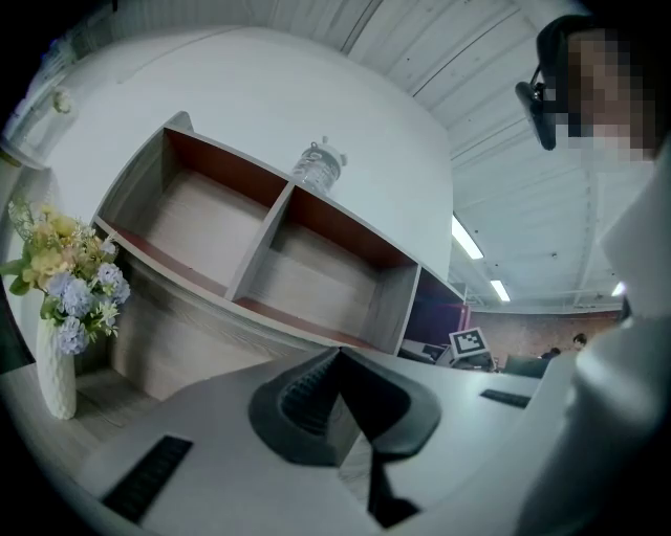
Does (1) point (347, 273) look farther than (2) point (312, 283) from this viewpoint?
Yes

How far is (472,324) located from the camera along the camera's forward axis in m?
3.924

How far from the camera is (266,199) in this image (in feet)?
0.998

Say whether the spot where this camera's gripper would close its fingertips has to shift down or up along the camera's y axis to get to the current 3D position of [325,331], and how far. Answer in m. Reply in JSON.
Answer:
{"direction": "down", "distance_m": 0.072}

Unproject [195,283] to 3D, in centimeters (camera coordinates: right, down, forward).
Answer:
(-19.2, 2.2, 17.5)

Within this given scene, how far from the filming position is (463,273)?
9.751 feet

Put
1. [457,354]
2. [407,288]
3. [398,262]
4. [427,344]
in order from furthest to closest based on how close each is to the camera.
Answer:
[398,262]
[407,288]
[427,344]
[457,354]

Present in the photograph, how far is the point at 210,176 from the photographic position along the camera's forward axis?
0.277 meters

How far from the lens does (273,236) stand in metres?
0.300

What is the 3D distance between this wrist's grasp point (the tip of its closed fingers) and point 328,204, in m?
0.217

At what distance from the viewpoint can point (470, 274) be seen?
2889 millimetres

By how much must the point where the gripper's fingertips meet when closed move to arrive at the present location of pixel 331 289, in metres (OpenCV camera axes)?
(-0.017, 0.001, 0.267)

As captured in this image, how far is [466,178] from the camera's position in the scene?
52.74 inches

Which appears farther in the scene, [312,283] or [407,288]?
[312,283]

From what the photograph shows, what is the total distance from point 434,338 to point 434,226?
45.1 cm

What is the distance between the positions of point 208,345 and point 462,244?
244.8 cm

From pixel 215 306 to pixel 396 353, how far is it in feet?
1.213

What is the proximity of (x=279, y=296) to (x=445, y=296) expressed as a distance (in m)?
0.474

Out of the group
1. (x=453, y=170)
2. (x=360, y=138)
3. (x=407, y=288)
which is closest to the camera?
(x=407, y=288)

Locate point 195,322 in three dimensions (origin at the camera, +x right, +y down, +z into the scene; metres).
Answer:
(-0.282, 0.113, 0.247)

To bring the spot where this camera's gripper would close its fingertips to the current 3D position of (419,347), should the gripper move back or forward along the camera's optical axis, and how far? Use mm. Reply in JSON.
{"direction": "forward", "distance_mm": 157}

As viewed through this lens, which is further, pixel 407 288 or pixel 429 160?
pixel 429 160

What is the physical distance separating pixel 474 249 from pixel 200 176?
2.572 m

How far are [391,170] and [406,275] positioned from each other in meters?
0.429

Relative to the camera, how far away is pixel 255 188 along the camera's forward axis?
10.98 inches

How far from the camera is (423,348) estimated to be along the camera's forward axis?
262 millimetres

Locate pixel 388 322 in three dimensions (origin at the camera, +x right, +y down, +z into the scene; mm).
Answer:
(117, 124, 328)
